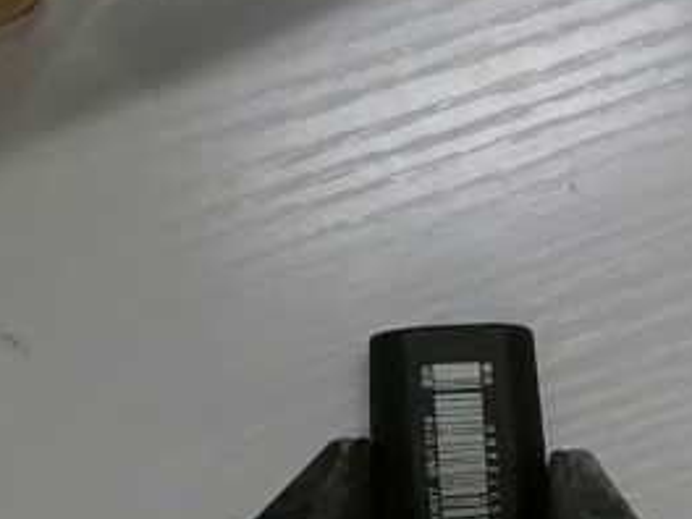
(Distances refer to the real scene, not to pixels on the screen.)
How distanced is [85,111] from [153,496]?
58 millimetres

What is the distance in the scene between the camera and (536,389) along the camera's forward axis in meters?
0.142

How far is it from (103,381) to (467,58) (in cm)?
7.3

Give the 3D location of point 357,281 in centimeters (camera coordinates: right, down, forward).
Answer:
(0.2, 0.4, 15.7)

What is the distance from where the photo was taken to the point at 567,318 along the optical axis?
6.06 inches

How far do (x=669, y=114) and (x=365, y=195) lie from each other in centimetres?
4.9

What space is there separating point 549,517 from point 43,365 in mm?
78

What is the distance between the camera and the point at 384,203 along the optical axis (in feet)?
0.519

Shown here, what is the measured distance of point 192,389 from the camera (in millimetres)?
156

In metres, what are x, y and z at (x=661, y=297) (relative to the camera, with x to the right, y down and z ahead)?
(0.049, 0.006, 0.154)

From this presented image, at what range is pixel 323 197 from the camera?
0.159 metres

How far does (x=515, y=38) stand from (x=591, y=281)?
4.0 centimetres

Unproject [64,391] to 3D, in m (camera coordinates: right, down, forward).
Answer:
(-0.041, 0.020, 0.157)

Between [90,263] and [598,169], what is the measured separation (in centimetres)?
7.8

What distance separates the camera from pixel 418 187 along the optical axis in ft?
0.519

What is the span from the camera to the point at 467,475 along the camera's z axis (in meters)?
0.135

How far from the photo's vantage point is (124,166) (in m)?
0.161

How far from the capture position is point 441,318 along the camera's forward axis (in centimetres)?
15.5
